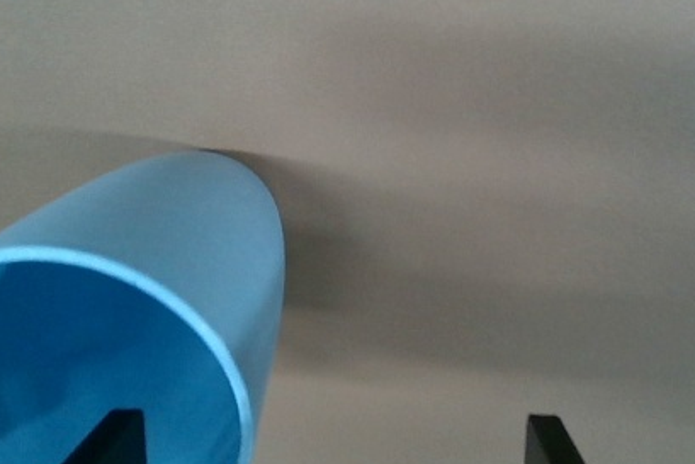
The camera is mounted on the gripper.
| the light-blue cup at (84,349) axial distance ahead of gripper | 1.1 inches |
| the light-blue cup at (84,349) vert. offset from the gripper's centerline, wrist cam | 0.4 inches up |
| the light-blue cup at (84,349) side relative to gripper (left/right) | left |
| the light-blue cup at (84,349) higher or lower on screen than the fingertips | higher |
